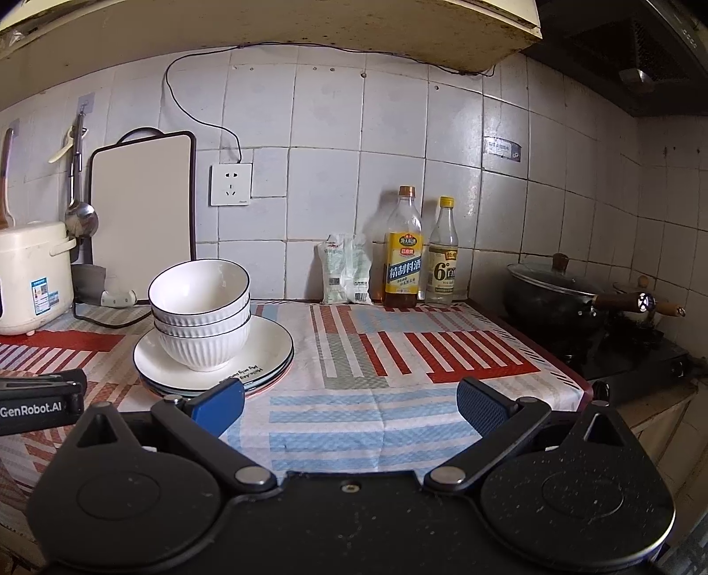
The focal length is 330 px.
Input: Determine whether the packet at (x=348, y=270) or the lidded wok at (x=558, y=297) is closer to the camera.
Output: For the packet at (x=348, y=270) versus the lidded wok at (x=558, y=297), closer to the camera is the lidded wok.
Input: Determine whether the surface at (x=167, y=251) or the surface at (x=463, y=368) is closer to the camera.
Output: For the surface at (x=167, y=251) versus the surface at (x=463, y=368), closer to the camera is the surface at (x=463, y=368).
Input: Determine whether the surface at (x=390, y=450) or the surface at (x=227, y=246) is closer to the camera.
Output: For the surface at (x=390, y=450) versus the surface at (x=227, y=246), closer to the camera is the surface at (x=390, y=450).
Input: Determine whether the surface at (x=90, y=245) or the surface at (x=259, y=422) is closer to the camera.
Output: For the surface at (x=90, y=245) versus the surface at (x=259, y=422), closer to the camera is the surface at (x=259, y=422).
Input: Does the gap between the lens and the surface at (x=210, y=148) exceed 300 millimetres? Return a boolean.
Output: true
Input: What's the 3D distance the packet at (x=348, y=270) to the lidded wok at (x=558, y=297)? I need it in millimeters.
Output: Measured in 3D, the distance from the packet at (x=348, y=270) to the lidded wok at (x=558, y=297) is 452 millimetres.
Input: If you stretched a string from the surface at (x=167, y=251) straight to the surface at (x=390, y=450), how long would it be? I need it in millimeters.
Output: Between the surface at (x=167, y=251) and the surface at (x=390, y=450), the distance is 578 millimetres.
Input: The surface at (x=210, y=148) and the surface at (x=259, y=422): distance? I need it in millimeters.
Output: Straight-line distance, the surface at (x=210, y=148) to the surface at (x=259, y=422): 552 millimetres.
